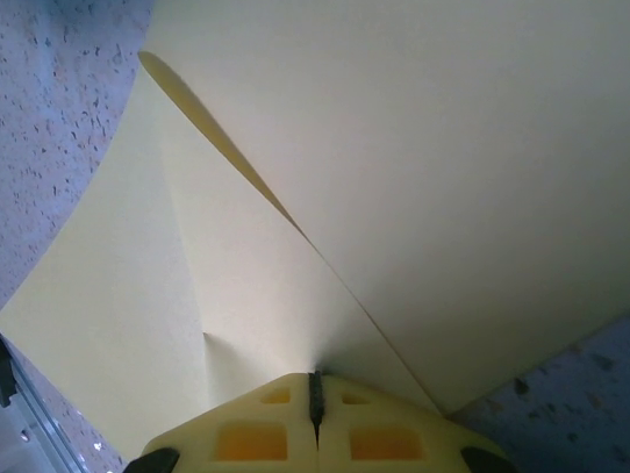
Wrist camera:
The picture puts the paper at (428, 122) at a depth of 61 millimeters.
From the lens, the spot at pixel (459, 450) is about 62 millimeters away.
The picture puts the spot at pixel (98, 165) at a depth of 132 millimeters.
